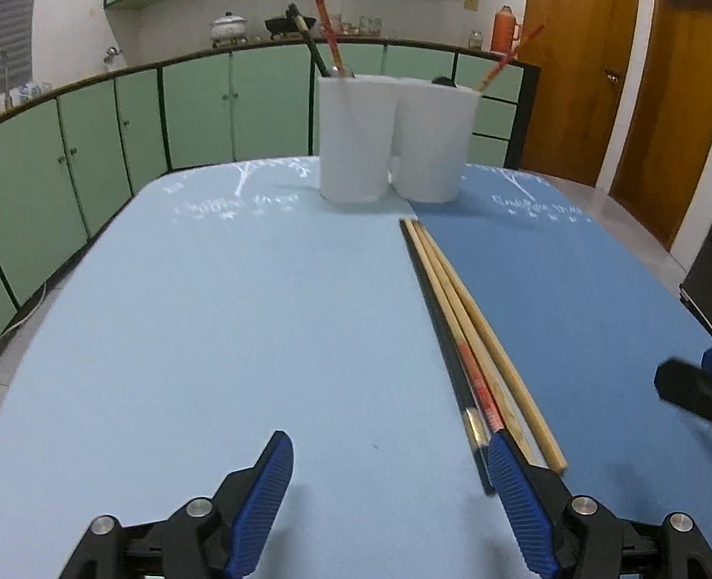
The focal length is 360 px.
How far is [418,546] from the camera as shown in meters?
0.11

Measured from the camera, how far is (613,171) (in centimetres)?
215.5

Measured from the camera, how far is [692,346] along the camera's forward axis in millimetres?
198

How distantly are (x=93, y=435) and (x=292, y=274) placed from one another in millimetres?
162

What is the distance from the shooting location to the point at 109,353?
180mm

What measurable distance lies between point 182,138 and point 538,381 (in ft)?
7.54

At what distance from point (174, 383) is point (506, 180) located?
44.8cm

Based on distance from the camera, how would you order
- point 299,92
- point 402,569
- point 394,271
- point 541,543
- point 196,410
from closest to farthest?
1. point 541,543
2. point 402,569
3. point 196,410
4. point 394,271
5. point 299,92

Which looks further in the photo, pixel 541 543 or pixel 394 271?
pixel 394 271

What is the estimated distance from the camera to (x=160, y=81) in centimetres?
163.8

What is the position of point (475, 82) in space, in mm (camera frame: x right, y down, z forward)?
(591, -1125, 1610)

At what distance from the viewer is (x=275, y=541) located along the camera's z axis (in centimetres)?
10.7

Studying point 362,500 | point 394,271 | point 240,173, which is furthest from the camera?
point 240,173

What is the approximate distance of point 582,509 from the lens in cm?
5.8

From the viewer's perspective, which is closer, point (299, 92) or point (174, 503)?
point (174, 503)

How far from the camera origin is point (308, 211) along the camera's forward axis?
0.32 m

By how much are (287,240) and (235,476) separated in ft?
0.71

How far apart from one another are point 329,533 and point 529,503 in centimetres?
7.8

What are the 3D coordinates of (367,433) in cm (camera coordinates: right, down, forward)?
(0.4, 6.2, 14.8)

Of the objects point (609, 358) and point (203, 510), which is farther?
point (609, 358)

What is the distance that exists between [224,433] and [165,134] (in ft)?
7.56

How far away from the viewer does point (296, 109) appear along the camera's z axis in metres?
1.79

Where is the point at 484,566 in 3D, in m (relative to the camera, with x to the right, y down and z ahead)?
(0.046, 0.101, 0.097)
